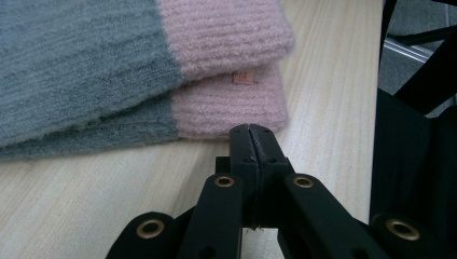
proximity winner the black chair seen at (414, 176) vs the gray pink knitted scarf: gray pink knitted scarf
